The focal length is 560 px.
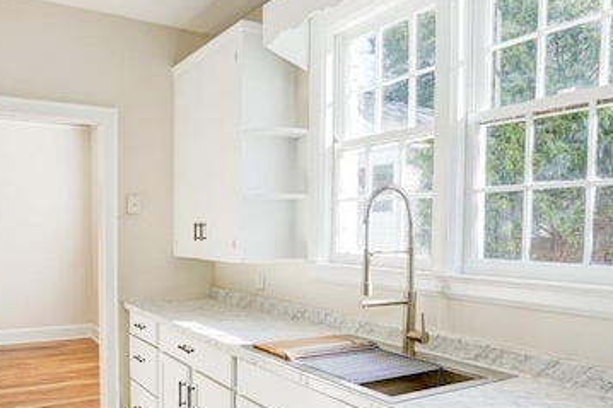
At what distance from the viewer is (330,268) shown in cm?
267

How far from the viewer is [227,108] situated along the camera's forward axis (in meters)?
2.96

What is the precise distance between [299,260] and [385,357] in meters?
0.97

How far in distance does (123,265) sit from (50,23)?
148 cm

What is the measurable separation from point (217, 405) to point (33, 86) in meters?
2.12

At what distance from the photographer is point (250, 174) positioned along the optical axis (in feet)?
9.36

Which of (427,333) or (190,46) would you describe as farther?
(190,46)

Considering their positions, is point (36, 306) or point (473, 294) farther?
point (36, 306)

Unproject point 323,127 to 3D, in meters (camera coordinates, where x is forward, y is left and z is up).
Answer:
(2.83, -0.07, 0.37)

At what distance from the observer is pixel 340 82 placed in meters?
2.80

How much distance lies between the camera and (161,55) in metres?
3.60

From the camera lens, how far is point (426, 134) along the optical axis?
2.34 meters

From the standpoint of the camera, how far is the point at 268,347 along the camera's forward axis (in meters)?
2.08

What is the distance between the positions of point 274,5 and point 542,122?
1.43 meters

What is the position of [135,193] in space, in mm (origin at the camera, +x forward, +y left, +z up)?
(3460, 1081, 64)

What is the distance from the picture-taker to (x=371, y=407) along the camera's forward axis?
1.52 m

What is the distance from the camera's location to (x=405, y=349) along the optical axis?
2058mm

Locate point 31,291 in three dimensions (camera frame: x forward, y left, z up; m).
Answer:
(6.07, 3.16, -0.99)

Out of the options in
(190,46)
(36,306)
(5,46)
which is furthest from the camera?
(36,306)

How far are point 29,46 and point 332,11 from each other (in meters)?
1.73

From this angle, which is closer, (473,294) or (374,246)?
(473,294)

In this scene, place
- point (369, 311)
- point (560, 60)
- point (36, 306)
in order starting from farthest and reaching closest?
1. point (36, 306)
2. point (369, 311)
3. point (560, 60)

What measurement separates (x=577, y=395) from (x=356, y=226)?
1297 mm
